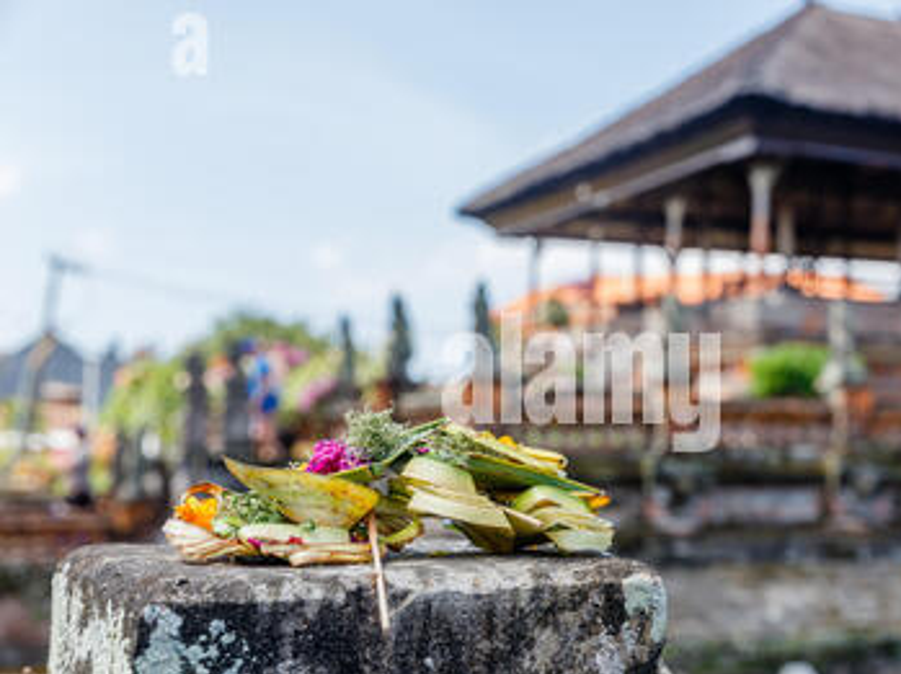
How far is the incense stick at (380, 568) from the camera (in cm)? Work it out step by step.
Opposite edges: (371, 516), (386, 632)
True span ≈ 19.6 cm
Span in pixels = √((386 - 371)² + (632 - 516)²) = 117 px
Focal length ≈ 1060 px
Distance = focal length · true span / span in pixels = 1060 · 19.6 / 117 = 177.6 cm
